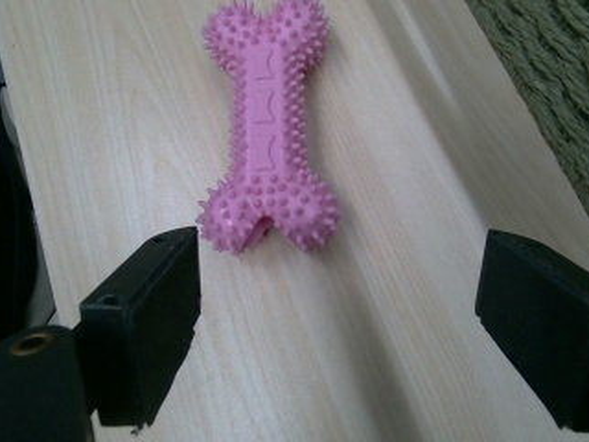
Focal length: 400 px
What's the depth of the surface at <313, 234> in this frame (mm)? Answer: about 156 millimetres
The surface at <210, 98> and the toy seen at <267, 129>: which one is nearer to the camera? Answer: the toy seen at <267, 129>
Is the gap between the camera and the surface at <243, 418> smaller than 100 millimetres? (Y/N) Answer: N
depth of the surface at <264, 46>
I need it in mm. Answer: about 178 millimetres
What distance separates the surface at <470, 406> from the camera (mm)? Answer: about 157 millimetres
